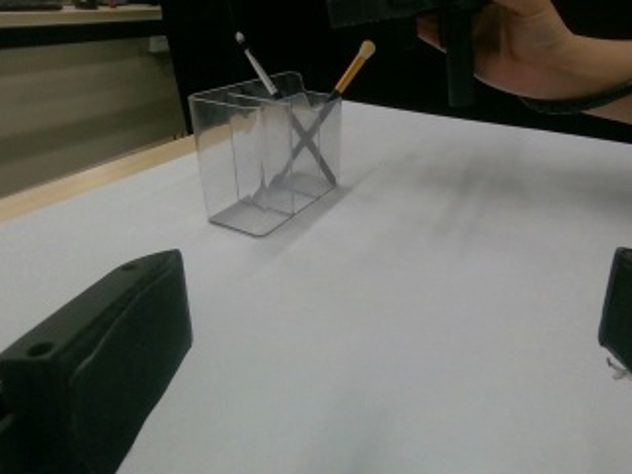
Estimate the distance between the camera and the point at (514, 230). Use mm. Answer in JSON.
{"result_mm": 346}

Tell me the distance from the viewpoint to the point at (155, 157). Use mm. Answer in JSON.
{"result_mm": 544}

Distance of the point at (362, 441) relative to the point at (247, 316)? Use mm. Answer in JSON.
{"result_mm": 104}

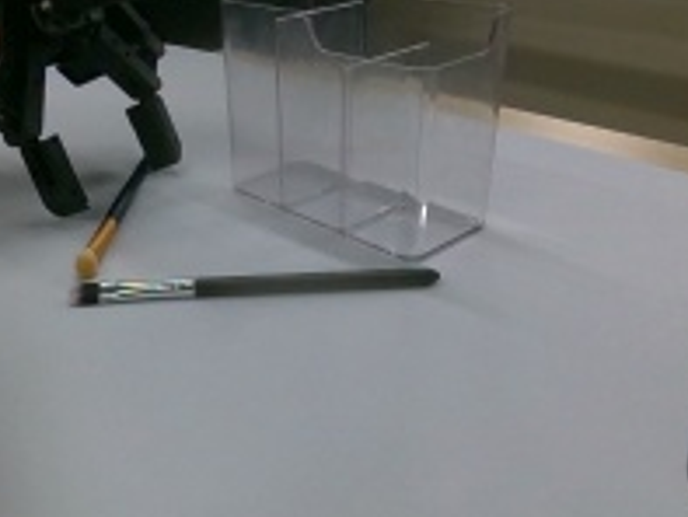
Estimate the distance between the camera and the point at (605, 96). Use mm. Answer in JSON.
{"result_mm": 1584}

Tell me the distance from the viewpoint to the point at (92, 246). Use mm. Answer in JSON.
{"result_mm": 333}

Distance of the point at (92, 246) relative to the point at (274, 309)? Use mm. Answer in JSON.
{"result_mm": 93}

